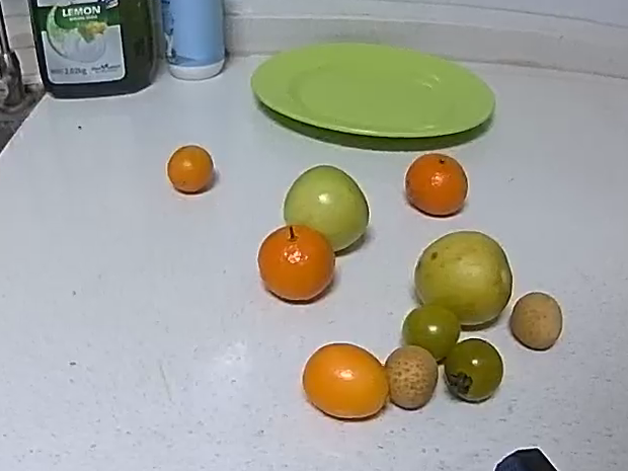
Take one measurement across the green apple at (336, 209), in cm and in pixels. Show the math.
Physical size ≈ 4.9 cm
Edges: (292, 184), (366, 226)
Size in the image = sqrt((366 - 292)^2 + (226 - 184)^2) = 85 px
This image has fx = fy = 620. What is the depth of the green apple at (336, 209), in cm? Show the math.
Depth = focal length * physical size / size in the image = 620 * 4.9 / 85 = 35.7 cm
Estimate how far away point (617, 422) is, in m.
0.260
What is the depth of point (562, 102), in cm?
56.5
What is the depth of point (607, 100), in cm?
57.9
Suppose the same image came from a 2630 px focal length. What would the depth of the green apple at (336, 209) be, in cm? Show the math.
Depth = focal length * physical size / size in the image = 2630 * 4.9 / 85 = 151.6 cm
